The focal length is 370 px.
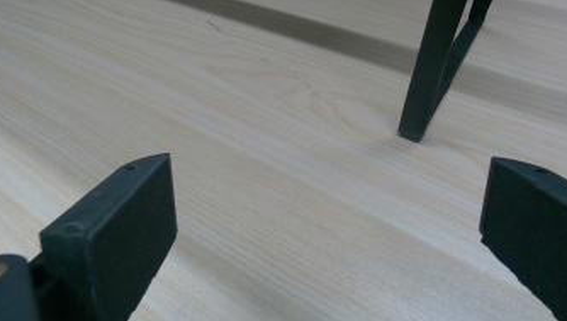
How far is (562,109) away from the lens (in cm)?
21.5

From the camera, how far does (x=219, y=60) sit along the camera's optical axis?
0.248 meters

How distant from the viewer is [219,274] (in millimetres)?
132

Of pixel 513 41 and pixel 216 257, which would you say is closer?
pixel 216 257

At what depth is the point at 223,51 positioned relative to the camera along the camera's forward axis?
0.256 metres

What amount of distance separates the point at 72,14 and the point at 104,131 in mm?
170

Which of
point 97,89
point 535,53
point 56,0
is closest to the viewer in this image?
point 97,89

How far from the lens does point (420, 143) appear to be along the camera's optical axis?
188 mm

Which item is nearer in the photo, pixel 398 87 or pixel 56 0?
pixel 398 87

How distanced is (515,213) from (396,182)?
86 millimetres

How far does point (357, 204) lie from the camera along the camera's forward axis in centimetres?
15.7

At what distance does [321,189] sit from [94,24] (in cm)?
23.5

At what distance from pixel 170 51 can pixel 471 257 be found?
220 millimetres

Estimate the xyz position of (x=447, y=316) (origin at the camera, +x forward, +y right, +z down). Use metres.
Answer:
(0.122, 0.054, 0.052)

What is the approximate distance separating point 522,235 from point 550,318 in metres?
0.068

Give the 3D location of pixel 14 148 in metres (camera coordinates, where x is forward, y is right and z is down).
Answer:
(0.179, -0.129, -0.006)

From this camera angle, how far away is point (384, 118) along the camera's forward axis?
20.3 centimetres

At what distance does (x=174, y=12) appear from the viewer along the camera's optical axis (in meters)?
0.306

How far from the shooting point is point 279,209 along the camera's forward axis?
0.154m

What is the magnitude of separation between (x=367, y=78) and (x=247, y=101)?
80mm

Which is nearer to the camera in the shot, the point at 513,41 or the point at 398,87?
the point at 398,87

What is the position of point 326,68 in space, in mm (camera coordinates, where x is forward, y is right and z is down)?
(243, 29, -61)

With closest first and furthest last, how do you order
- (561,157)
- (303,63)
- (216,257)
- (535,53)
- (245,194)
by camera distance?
(216,257) < (245,194) < (561,157) < (303,63) < (535,53)
